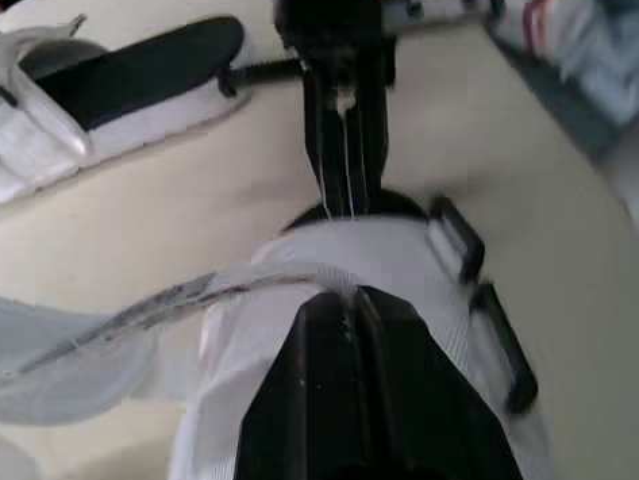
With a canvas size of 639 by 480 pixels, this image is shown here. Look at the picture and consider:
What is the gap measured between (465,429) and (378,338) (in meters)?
0.016

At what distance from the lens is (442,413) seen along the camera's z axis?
6.2 centimetres

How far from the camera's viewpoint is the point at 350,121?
17.8 cm

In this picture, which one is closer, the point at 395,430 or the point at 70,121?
the point at 395,430

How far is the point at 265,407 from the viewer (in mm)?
64

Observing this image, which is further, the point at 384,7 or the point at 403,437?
the point at 384,7

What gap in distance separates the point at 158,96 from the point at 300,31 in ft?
0.448

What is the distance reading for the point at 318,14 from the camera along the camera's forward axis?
0.168 meters

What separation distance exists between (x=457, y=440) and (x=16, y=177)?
11.51 inches

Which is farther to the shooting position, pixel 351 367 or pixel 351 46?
pixel 351 46

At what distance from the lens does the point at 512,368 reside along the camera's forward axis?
10.3 centimetres

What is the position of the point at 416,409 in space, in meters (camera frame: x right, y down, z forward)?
(0.011, 0.020, 0.062)

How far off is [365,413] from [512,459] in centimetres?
1.8

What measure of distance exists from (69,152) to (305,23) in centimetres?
17.1

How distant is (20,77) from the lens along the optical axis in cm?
27.2

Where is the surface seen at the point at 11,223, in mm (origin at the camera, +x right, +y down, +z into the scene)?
(-181, -10, 304)

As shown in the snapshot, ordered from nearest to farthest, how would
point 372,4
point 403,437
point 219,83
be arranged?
point 403,437 → point 372,4 → point 219,83

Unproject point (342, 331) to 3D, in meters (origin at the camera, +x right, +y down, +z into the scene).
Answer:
(0.003, 0.013, 0.078)

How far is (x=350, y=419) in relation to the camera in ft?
0.201

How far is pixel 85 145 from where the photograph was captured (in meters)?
0.278

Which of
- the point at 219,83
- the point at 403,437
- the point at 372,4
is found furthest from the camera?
the point at 219,83

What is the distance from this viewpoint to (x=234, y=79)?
0.838 feet
